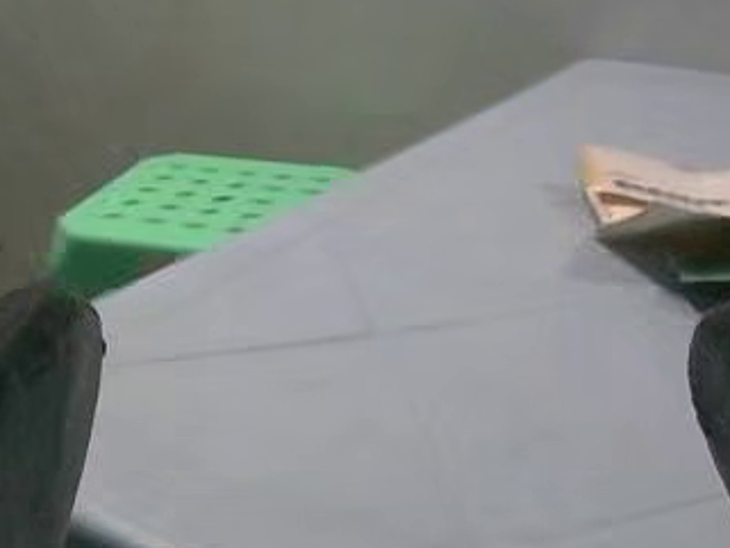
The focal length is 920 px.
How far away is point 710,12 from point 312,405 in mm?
747

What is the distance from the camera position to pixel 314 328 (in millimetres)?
308

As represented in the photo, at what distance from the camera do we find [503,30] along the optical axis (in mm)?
907

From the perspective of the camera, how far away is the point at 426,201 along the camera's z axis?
17.63 inches

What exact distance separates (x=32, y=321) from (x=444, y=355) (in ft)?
0.72

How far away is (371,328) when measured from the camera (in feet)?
1.02

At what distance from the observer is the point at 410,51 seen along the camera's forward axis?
37.12 inches

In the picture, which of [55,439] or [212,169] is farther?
[212,169]

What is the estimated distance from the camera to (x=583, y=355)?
304 millimetres

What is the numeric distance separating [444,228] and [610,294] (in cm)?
8.7

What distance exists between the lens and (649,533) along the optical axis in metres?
0.22

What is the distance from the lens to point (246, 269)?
35.2 cm

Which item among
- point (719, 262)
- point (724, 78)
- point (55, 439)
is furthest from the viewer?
point (724, 78)

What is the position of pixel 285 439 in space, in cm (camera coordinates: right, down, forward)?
(-2.2, 4.4, 24.5)

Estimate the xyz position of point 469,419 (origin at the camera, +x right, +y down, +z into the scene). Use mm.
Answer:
(29, 41, 261)

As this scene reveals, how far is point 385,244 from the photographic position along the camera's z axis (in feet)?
1.27

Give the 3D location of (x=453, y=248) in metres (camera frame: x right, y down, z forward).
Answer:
(0.036, -0.010, 0.386)

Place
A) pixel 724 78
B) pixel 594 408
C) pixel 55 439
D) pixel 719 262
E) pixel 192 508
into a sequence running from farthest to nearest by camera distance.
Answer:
pixel 724 78, pixel 719 262, pixel 594 408, pixel 192 508, pixel 55 439

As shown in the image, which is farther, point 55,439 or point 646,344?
point 646,344

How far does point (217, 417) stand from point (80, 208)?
63.3 cm

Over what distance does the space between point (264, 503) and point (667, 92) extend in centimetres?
68.7

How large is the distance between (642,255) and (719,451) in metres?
0.30

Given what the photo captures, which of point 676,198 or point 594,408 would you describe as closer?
point 594,408
